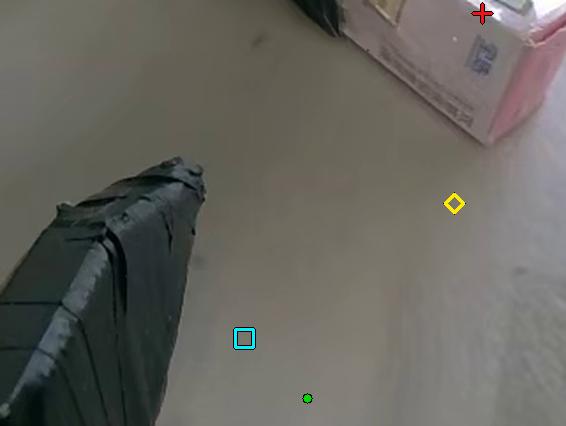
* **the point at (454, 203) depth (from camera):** 246 mm
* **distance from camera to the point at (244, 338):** 218 mm
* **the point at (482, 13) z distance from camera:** 227 mm
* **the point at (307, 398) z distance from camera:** 209 mm
